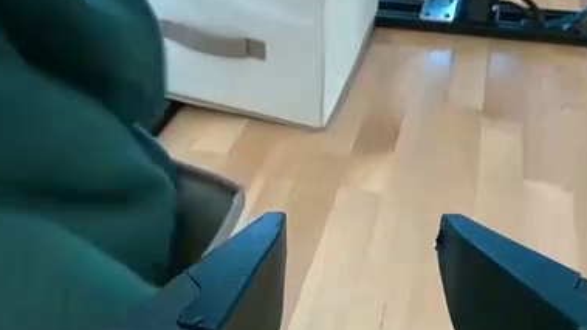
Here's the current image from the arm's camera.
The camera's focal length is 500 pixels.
Prompt: how far behind the point at [432, 251], depth-wise, is the point at [538, 37]? Reply in plain English.
Response: Subtracting the depth of the point at [432, 251] from that of the point at [538, 37] gives 28.6 cm.

Prompt: how far behind the point at [395, 312], depth-wise, is the point at [535, 157]? Reply in plain English.
Response: Subtracting the depth of the point at [395, 312] from that of the point at [535, 157] gives 14.1 cm.

Prompt: The point at [538, 37] is how far from the point at [370, 59]? Reply in plain English.
Response: The Euclidean distance from the point at [370, 59] to the point at [538, 37] measures 26.8 cm.

Prompt: How far is the point at [535, 157] located from the point at [395, 312]? Reply in plain English.
Response: From the point at [535, 157] to the point at [395, 312] it is 27.4 cm.

Prompt: Please give distance of the point at [422, 44] from the point at [432, 251]. Reply in plain English.
Response: The segment joining the point at [422, 44] and the point at [432, 251] has a length of 41.3 cm.

Prompt: Check: the point at [175, 104] nearer than 50 cm to camera?
Response: No.

